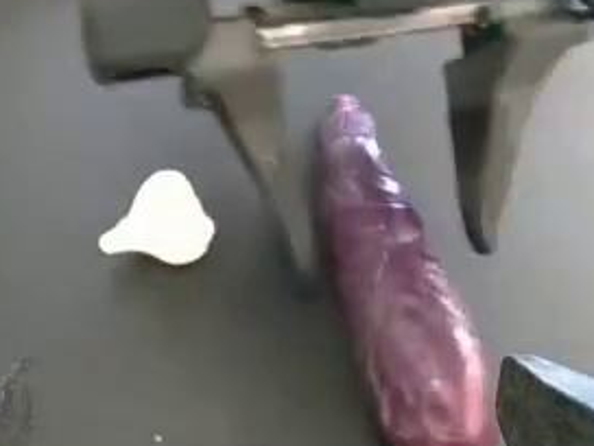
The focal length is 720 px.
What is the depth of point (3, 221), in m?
0.289
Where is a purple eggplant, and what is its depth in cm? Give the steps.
Pixel: (402, 309)
Endpoints: (344, 304), (441, 271)
Apparent span = √((441 - 344)² + (304 - 271)²) = 102 px
True span ≈ 3.4 cm
Distance from the camera = focal length · true span / apparent span = 720 · 3.4 / 102 = 24.0 cm
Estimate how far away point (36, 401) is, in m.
0.249
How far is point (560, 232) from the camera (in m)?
0.289
